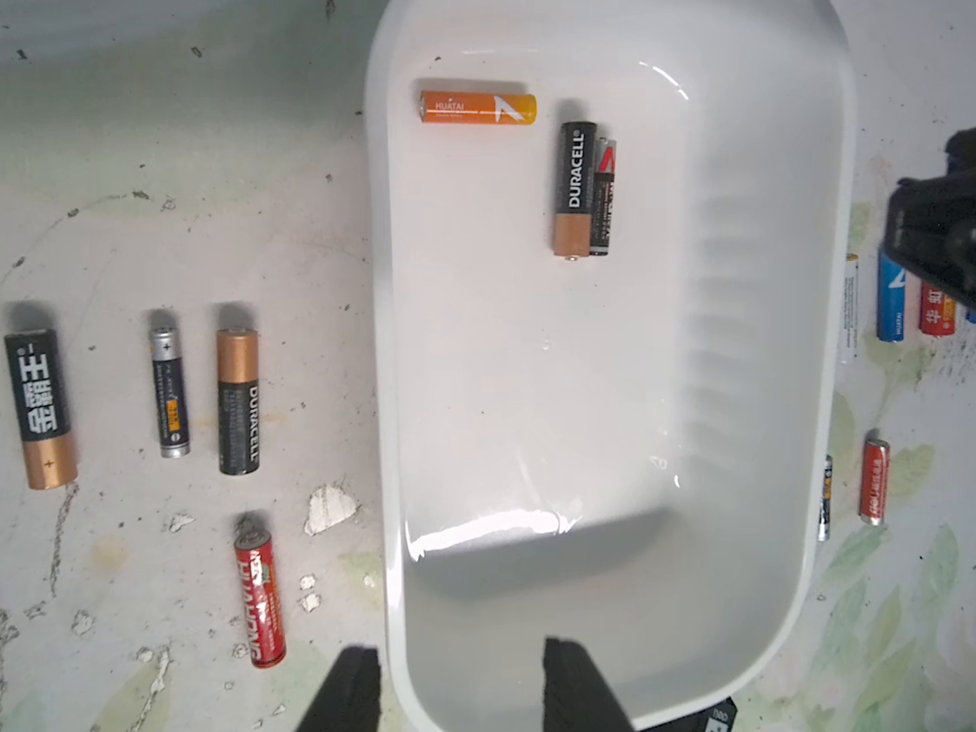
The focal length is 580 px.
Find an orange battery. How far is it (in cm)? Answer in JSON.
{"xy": [453, 108], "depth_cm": 21.1}
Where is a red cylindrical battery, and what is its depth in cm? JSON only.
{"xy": [255, 564], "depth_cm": 21.6}
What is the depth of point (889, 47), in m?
0.27
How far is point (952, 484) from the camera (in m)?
0.33
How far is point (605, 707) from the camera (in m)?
0.08
